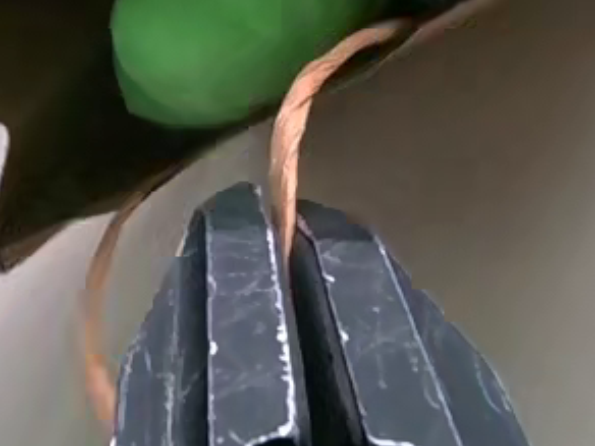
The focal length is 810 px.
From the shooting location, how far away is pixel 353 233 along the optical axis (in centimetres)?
7.9

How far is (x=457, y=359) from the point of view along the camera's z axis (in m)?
0.069

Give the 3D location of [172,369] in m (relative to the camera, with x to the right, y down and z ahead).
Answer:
(-0.010, 0.012, 0.065)

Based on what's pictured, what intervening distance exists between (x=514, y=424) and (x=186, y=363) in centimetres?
2.6

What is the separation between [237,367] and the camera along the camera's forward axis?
6.3cm

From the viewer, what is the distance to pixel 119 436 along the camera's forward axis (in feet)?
0.203

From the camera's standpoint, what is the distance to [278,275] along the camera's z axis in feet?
0.237

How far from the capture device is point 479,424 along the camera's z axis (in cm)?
6.5

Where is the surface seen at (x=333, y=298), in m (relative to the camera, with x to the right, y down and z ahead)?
(0.003, 0.006, 0.071)

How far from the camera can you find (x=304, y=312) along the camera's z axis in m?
0.073

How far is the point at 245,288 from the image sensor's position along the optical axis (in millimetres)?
70

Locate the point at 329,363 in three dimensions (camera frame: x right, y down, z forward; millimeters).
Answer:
(2, 11, 67)

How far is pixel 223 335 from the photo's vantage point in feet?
0.216
